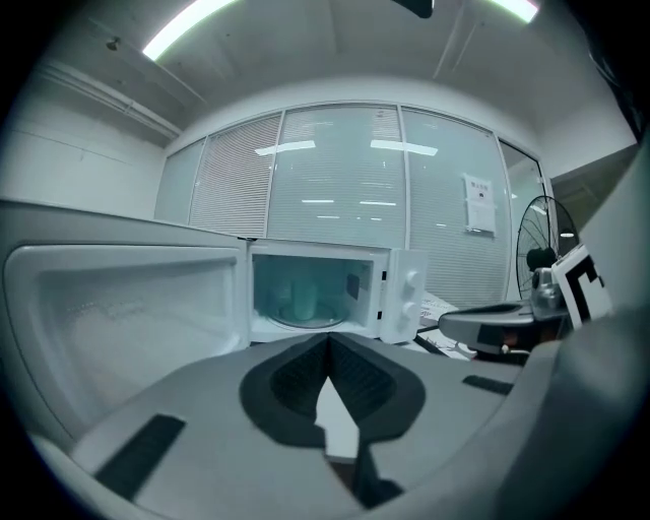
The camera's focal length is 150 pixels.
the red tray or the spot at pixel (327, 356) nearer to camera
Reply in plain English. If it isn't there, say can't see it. can't see it
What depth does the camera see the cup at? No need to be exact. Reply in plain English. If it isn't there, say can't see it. Measured from the camera, the cup is 37 cm away.
